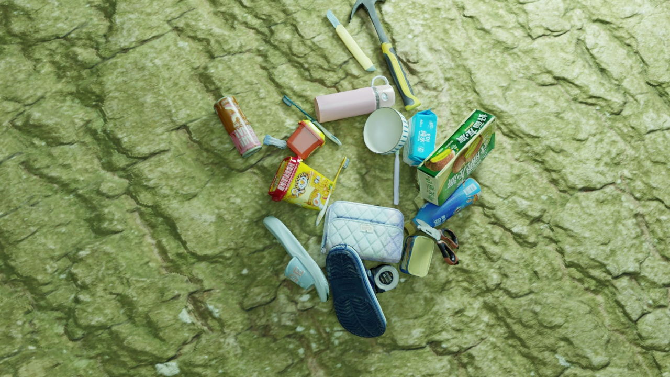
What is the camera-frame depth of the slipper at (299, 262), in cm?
113.2
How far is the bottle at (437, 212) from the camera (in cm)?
120.4
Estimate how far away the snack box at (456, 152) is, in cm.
117.8
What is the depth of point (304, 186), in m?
1.09
